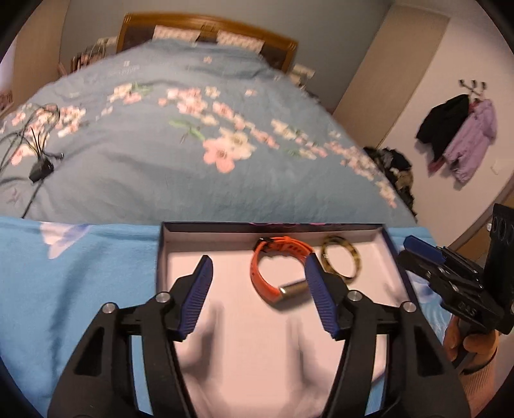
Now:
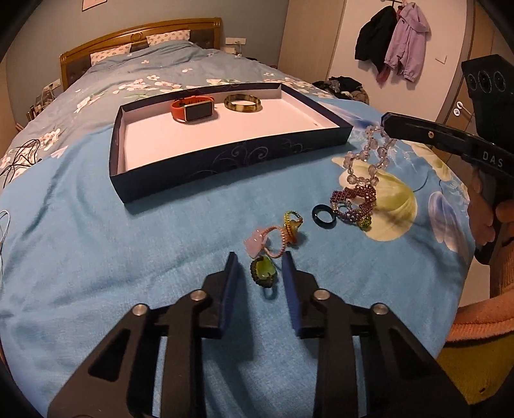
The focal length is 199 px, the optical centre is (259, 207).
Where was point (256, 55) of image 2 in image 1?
[318, 91]
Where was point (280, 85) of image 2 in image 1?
[381, 227]
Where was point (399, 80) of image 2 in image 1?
[449, 175]
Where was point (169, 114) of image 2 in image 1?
[244, 262]
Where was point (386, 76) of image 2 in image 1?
[439, 167]
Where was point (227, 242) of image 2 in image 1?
out of view
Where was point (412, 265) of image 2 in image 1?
out of view
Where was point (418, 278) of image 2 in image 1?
out of view
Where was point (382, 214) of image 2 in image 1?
out of view
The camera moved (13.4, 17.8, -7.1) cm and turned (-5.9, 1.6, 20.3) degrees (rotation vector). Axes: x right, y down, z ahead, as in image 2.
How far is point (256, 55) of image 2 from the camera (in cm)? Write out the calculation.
In image 1: (318, 91)
Lens distortion: too large to triangulate
Depth by eye: about 196.3 cm
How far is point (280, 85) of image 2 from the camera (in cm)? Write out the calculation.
In image 1: (381, 227)
Lens distortion: too large to triangulate
Depth by eye: about 33.7 cm
